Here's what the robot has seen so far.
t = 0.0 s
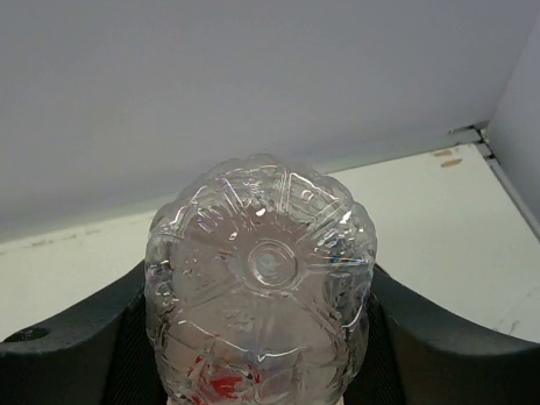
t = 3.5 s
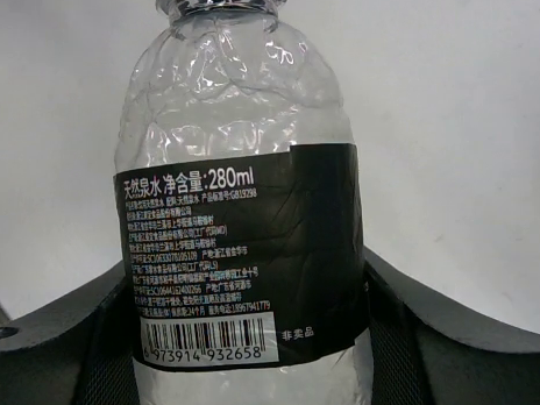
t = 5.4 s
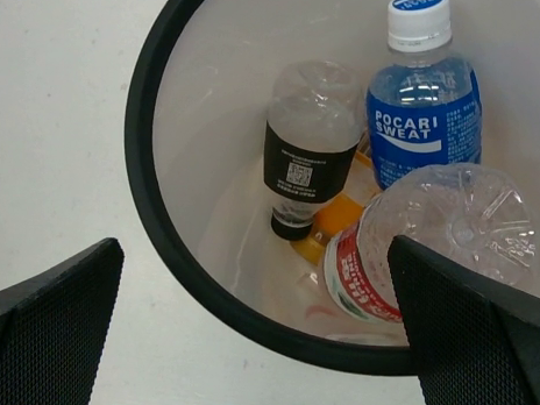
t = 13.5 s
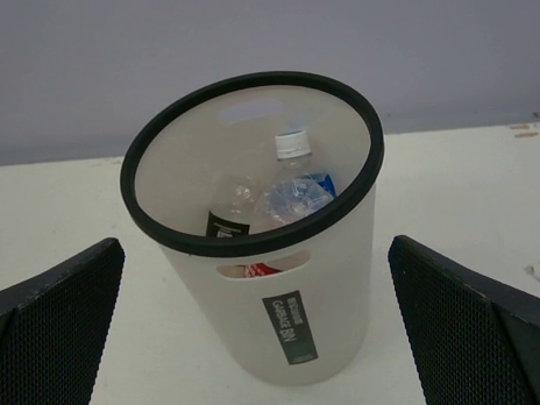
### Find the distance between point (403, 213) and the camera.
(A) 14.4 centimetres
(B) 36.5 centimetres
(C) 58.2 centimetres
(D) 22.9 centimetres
C

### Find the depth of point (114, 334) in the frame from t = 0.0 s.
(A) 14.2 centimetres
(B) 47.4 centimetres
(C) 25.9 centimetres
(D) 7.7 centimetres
D

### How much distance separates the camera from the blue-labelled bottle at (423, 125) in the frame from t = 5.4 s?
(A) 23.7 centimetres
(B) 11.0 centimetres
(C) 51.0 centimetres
A

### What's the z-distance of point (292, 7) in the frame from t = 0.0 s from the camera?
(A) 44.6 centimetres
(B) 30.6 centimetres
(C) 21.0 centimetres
A

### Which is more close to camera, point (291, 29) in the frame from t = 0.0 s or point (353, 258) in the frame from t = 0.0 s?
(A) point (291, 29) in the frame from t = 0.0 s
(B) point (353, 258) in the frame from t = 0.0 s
B

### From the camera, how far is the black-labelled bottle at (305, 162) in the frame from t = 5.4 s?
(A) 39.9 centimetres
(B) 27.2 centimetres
B

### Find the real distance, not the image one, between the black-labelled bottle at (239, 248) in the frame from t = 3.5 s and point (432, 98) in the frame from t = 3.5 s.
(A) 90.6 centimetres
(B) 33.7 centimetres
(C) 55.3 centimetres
B

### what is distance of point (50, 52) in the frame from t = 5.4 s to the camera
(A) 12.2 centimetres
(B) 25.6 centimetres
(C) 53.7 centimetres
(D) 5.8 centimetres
C

